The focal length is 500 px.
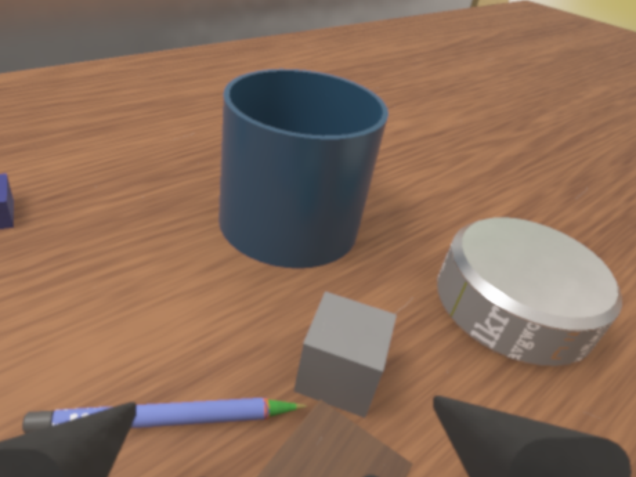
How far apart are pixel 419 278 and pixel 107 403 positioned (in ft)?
0.595

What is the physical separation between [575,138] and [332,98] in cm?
29.8

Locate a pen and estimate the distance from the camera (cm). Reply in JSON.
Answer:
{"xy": [174, 412], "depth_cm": 19.8}

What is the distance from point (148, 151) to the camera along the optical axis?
0.367 metres

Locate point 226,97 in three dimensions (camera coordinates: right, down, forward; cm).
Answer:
(-4.9, -7.4, 26.1)

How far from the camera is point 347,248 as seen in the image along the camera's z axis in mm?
304

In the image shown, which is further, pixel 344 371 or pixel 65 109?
pixel 65 109

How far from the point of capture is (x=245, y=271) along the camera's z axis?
0.923 feet

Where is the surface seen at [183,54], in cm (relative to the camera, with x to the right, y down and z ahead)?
(-14.6, -19.9, 53.2)

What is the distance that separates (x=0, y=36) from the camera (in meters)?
0.519

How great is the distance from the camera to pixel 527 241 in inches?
11.22

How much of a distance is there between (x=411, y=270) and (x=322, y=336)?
0.112 m

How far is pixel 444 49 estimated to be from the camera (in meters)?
0.675

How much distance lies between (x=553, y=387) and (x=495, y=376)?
0.028m

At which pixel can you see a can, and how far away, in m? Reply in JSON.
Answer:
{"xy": [527, 291], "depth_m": 0.251}

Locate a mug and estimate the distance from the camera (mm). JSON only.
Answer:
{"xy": [296, 174], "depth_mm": 251}

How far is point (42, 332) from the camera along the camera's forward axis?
0.227m

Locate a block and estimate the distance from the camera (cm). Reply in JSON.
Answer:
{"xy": [344, 354], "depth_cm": 20.4}

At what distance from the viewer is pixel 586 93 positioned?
1.995ft
